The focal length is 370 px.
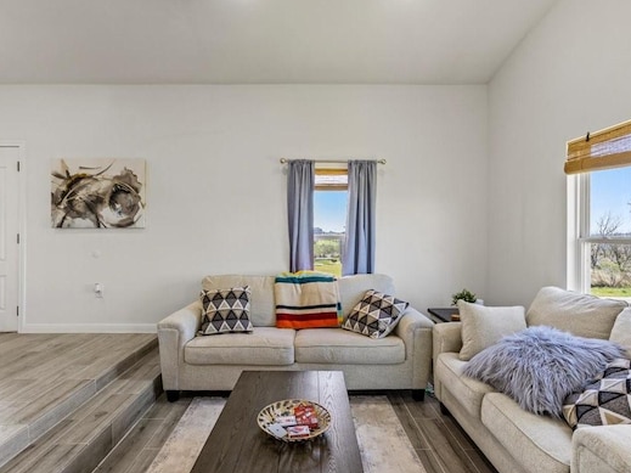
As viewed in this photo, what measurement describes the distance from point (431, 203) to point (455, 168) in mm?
460

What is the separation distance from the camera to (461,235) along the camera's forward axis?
4010 mm

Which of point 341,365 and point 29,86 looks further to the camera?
point 29,86

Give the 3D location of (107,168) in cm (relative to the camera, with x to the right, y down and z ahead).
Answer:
(-220, -72, 389)

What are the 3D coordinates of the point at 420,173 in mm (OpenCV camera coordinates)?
(1114, -675, 3989)

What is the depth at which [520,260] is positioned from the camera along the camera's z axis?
11.0ft

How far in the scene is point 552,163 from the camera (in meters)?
2.93

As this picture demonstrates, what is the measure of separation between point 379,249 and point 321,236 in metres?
0.64

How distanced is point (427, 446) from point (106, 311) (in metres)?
3.38

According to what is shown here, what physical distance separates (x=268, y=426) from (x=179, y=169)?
3.04m

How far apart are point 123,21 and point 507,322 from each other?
3781 millimetres

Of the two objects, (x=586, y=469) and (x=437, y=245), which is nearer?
(x=586, y=469)

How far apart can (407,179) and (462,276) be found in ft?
3.92

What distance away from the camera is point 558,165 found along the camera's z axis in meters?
2.86

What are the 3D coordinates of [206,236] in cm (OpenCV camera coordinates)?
(-117, 0, 394)

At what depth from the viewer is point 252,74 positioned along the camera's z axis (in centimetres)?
377

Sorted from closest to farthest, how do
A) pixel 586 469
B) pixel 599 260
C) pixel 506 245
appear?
pixel 586 469
pixel 599 260
pixel 506 245

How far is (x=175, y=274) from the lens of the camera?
3.93m

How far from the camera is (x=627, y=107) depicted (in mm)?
2243

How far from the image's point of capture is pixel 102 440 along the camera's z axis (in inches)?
83.8

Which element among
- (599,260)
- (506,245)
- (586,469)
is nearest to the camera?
(586,469)

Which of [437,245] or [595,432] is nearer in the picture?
[595,432]

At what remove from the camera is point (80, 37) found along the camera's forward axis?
3.25m
